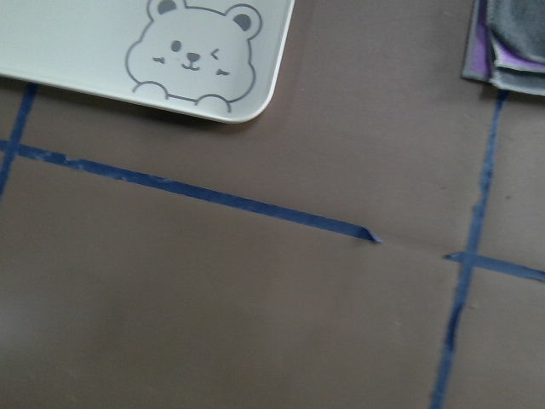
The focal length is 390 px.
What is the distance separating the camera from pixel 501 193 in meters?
0.33

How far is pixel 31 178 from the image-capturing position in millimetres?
331

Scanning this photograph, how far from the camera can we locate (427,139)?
0.34 meters

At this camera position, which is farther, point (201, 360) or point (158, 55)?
point (158, 55)

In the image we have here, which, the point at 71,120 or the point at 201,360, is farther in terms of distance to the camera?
the point at 71,120

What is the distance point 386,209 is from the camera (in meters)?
0.33

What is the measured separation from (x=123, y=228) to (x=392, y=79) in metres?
0.26

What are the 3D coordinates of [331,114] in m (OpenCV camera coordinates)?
(0.050, -0.076, 0.337)

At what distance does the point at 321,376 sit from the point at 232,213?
0.15 meters

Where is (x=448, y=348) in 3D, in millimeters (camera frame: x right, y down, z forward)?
(140, 116, 316)

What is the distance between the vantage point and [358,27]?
0.35 metres

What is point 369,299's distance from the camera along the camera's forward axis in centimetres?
32.0

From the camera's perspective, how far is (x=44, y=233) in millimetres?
326

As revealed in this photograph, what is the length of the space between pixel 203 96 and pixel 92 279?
17.8cm

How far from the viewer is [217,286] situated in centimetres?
32.2

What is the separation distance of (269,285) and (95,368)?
15.4 cm

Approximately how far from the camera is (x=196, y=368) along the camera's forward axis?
1.032ft

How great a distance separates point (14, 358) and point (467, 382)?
1.195ft

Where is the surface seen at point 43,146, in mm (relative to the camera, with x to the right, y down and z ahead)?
(-196, -48, 334)

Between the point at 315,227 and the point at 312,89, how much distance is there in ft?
0.39
